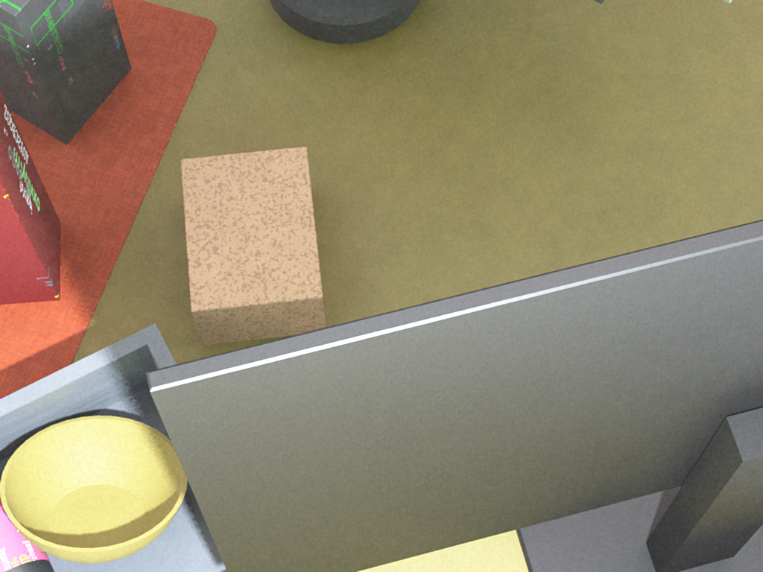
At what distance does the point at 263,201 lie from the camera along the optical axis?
108.4cm

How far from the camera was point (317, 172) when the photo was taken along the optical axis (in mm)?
1167

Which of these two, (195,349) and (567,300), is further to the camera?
(195,349)

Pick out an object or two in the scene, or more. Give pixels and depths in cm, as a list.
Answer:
- bowl (93, 488): 105.3 cm

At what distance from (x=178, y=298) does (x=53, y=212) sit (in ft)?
0.37

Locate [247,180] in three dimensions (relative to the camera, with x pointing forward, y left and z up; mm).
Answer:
(1090, 96, 76)

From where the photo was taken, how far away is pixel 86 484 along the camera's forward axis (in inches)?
41.49

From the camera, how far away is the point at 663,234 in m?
1.15

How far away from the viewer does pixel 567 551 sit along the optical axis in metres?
1.04

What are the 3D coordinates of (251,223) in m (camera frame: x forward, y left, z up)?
(1.077, 0.093, 0.045)

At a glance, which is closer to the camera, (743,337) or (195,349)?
(743,337)

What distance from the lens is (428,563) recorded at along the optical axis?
3.428ft

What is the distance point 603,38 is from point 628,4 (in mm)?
39

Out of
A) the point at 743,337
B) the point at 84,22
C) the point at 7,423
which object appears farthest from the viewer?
the point at 84,22

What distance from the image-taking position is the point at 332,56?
3.964 ft

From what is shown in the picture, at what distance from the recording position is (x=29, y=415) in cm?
103.1

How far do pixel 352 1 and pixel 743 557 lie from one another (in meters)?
0.51

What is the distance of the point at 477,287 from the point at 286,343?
1.904ft
